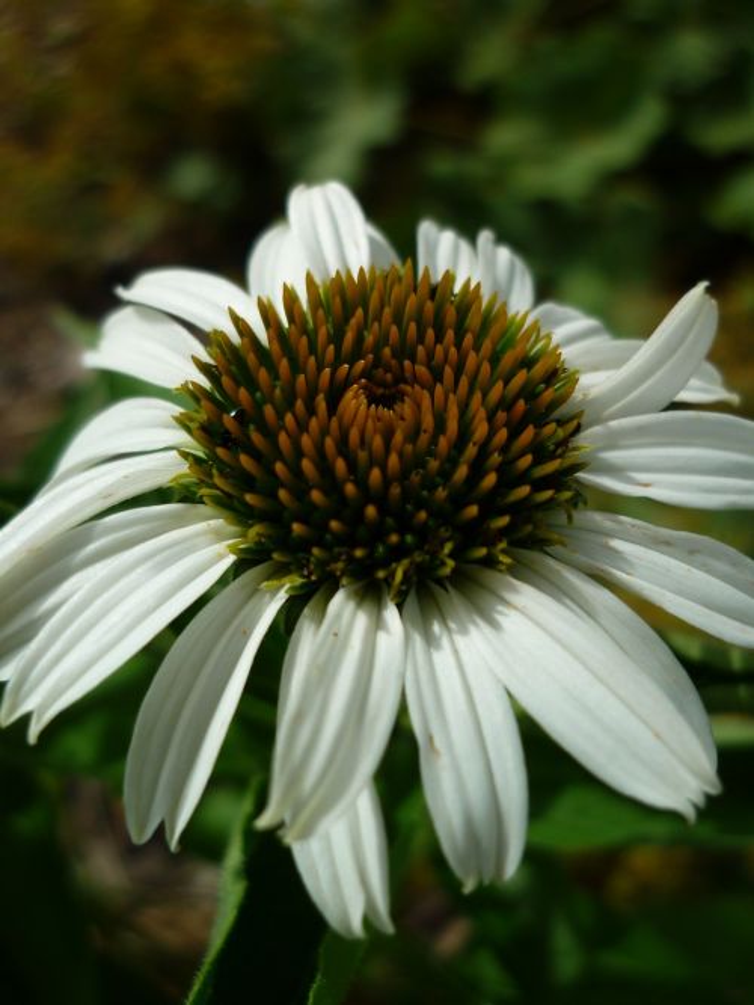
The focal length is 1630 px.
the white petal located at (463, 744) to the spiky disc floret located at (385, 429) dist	3.2cm
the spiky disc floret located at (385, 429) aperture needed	3.6cm
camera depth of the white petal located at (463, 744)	13.0cm
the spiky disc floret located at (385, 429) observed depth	14.8cm
